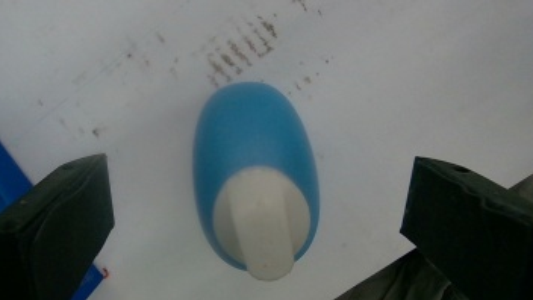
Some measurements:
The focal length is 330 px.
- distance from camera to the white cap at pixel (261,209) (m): 0.105
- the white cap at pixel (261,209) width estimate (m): 0.033
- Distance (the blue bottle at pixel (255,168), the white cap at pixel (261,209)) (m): 0.018
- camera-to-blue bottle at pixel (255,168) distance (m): 0.117
